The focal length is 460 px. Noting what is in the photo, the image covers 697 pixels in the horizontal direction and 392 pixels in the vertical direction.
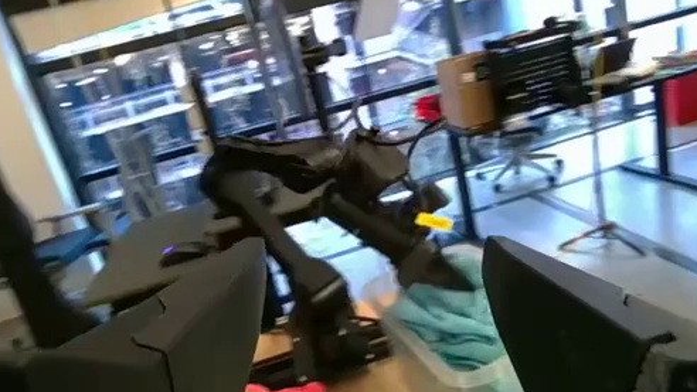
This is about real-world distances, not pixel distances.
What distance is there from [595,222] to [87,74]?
11.848ft

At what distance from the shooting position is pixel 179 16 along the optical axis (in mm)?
3302

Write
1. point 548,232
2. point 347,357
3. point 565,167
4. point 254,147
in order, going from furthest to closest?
1. point 565,167
2. point 548,232
3. point 347,357
4. point 254,147

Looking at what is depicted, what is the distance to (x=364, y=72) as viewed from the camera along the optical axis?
364.8 centimetres

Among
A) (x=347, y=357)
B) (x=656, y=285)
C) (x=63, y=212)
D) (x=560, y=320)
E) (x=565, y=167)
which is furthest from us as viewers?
(x=565, y=167)

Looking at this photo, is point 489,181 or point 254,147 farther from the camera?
point 489,181

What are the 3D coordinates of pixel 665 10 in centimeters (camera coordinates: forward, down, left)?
(388.9, -159.3, -271.3)

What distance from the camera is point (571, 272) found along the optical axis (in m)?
0.085

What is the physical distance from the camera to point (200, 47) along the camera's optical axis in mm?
3380

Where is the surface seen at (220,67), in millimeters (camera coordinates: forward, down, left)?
(3437, -988, 983)

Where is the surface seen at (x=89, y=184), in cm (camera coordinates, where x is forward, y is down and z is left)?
(344.7, -8.8, 198.7)

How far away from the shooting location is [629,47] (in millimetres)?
2703

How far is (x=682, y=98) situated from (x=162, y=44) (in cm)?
410.8

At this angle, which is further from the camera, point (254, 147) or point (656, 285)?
point (656, 285)

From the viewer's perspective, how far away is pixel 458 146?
2.738 m

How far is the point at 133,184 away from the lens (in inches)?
120.07

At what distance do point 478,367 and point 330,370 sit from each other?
29.1 cm

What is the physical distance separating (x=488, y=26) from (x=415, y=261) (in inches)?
145.86

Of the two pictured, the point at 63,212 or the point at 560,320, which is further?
the point at 63,212

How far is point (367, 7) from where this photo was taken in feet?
10.285

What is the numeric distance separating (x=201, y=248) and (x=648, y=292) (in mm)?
1977

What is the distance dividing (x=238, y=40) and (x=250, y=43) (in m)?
0.087

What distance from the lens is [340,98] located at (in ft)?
12.018
